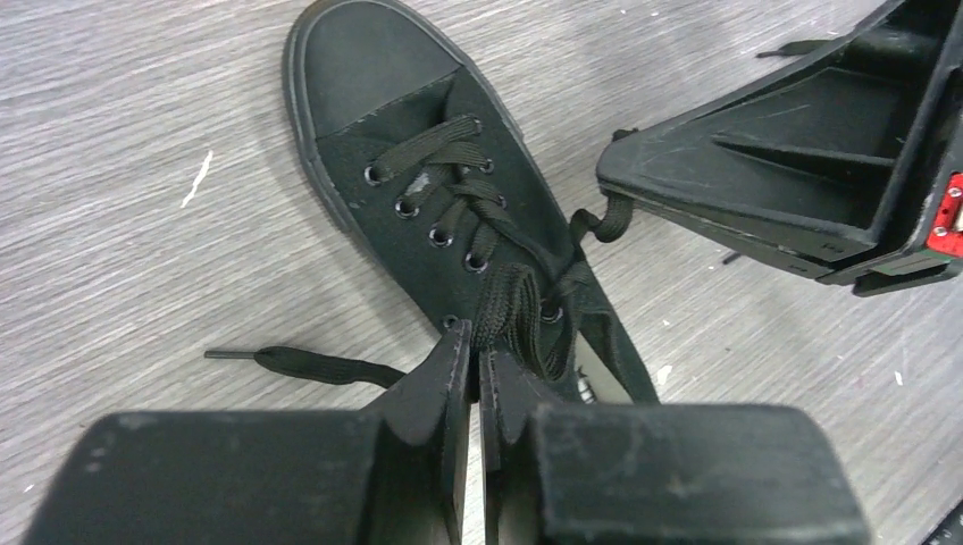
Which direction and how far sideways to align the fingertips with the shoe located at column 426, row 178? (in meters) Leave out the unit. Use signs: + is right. -0.017
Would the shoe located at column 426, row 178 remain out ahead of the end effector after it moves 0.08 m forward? no
